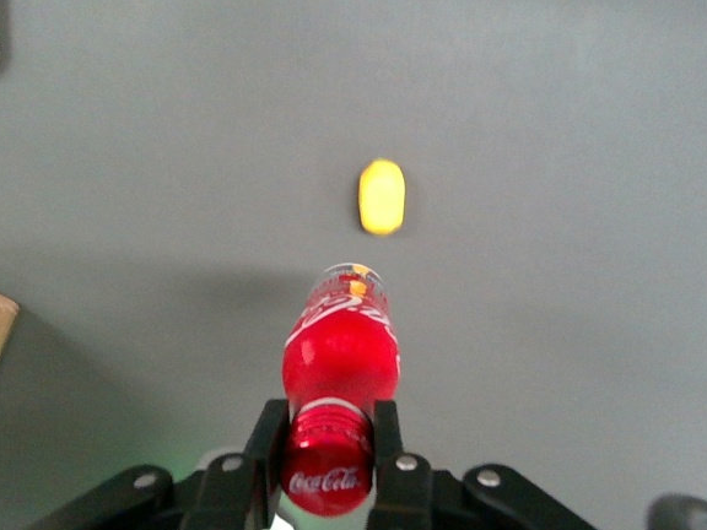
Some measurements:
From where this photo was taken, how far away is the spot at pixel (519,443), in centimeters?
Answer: Maybe 64.0 cm.
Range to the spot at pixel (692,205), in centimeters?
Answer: I'd estimate 55.4 cm.
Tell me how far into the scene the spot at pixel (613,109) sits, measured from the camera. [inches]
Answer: It's roughly 20.6 in from the lens.
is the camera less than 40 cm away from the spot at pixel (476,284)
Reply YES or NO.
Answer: NO
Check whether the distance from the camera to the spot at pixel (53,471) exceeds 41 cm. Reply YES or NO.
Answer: YES
